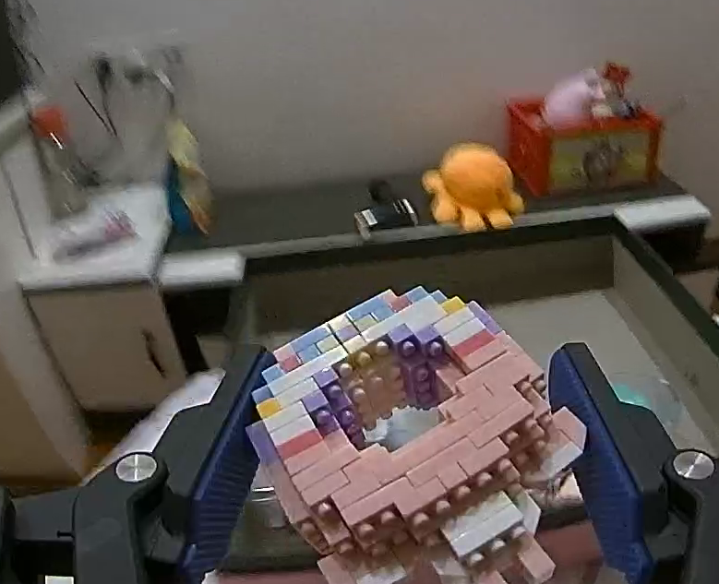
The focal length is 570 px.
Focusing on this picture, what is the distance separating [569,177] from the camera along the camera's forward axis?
116.4cm

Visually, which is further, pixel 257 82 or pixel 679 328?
pixel 257 82

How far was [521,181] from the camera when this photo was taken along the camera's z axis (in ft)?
4.09

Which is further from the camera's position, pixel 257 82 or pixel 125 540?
pixel 257 82

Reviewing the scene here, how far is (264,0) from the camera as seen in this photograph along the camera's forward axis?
109.1cm

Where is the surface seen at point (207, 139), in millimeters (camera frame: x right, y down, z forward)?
(-359, -344, 1257)

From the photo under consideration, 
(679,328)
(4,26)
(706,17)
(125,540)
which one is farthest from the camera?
(706,17)

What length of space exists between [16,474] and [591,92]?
1.57 metres

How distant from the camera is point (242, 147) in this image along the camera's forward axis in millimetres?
1278

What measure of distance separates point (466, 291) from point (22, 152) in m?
1.04

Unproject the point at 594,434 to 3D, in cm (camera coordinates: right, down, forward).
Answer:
(3.7, 2.4, 8.5)

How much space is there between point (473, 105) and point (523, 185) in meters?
0.23

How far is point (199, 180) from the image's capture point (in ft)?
3.85

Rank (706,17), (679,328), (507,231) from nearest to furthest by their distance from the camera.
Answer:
(679,328) < (507,231) < (706,17)

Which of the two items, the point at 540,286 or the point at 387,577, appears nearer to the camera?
the point at 387,577

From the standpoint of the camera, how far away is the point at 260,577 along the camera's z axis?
0.21 m

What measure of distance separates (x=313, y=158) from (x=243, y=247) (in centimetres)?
32.4

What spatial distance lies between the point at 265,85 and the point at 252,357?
1.20 meters

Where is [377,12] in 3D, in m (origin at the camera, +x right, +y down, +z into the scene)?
(0.033, -0.603, 1.128)

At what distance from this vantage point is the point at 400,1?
3.668 feet

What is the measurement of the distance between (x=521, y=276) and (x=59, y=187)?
110.2cm

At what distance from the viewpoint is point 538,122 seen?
1.17 metres

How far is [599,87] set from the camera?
1.14 metres
